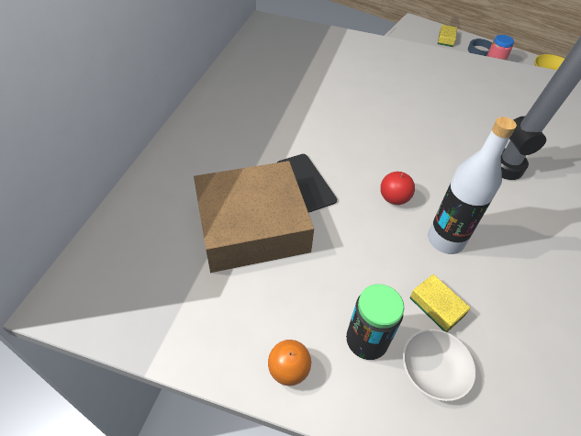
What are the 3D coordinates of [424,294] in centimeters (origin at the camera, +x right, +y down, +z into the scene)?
(23.6, 13.4, 79.0)

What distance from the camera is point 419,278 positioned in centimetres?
84.6

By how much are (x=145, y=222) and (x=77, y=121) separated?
0.23 meters

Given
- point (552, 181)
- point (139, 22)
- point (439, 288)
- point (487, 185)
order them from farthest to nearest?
point (552, 181) > point (139, 22) > point (439, 288) > point (487, 185)

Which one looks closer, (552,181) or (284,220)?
(284,220)

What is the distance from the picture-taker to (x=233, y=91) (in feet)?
3.89

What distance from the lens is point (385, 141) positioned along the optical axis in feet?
3.55

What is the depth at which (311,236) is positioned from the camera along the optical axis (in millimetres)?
829

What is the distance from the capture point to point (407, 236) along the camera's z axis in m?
0.91

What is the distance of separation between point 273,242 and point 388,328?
0.26 m

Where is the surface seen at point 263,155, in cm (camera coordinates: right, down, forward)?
(-6.2, -14.5, 103.6)

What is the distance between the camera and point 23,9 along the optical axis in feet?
2.03

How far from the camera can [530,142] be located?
929 millimetres

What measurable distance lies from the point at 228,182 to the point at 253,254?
0.16 metres

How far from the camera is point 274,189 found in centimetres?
86.7

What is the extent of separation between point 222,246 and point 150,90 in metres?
0.44

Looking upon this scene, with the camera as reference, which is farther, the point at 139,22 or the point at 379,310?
the point at 139,22
